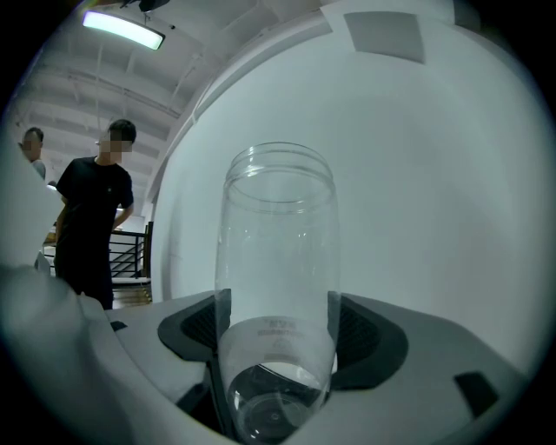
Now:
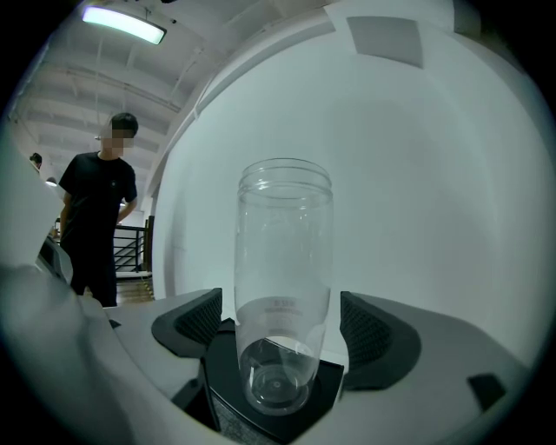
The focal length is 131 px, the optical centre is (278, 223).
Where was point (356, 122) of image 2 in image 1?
[359, 119]
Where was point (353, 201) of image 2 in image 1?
[359, 206]
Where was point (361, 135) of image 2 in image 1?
[366, 132]
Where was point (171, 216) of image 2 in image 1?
[168, 223]
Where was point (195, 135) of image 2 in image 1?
[193, 140]
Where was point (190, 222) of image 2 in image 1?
[186, 230]
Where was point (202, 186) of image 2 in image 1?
[198, 192]
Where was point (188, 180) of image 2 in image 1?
[184, 185]
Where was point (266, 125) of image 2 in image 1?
[262, 127]
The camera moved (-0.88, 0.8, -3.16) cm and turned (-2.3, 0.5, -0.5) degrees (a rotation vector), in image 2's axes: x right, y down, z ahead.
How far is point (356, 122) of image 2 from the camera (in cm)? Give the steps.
In image 1: (359, 119)
Lens distortion: too large to triangulate
Depth by eye ~ 22.0 cm
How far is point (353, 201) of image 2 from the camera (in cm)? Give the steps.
In image 1: (359, 206)
Lens distortion: too large to triangulate
Depth by eye ~ 21.7 cm
